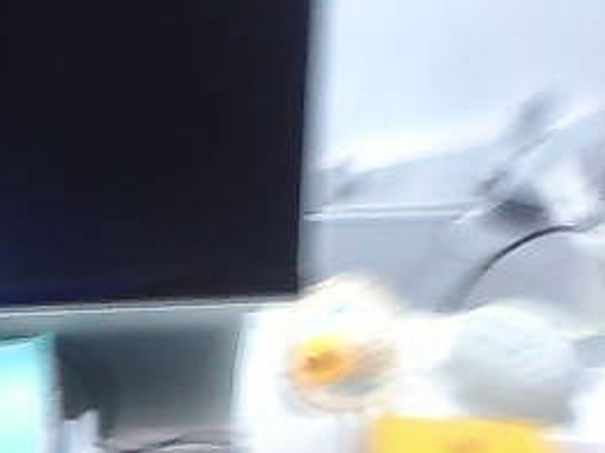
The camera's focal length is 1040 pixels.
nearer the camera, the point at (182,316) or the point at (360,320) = point at (360,320)
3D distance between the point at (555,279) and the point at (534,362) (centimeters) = 15.3
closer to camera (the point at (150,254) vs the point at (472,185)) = point at (150,254)
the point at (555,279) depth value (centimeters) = 68.1
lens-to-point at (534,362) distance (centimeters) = 53.8
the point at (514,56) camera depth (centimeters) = 81.2
